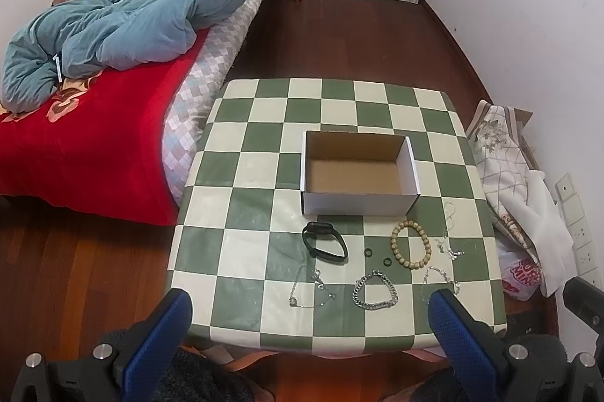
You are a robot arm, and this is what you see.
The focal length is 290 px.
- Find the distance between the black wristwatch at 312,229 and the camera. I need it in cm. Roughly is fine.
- Approximately 45 cm.
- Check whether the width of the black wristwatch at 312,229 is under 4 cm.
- No.
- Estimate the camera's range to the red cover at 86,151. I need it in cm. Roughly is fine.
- Around 53 cm.
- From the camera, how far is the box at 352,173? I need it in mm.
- Its depth is about 514 mm.
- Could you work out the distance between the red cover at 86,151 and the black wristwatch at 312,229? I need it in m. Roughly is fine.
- Close to 0.58 m.
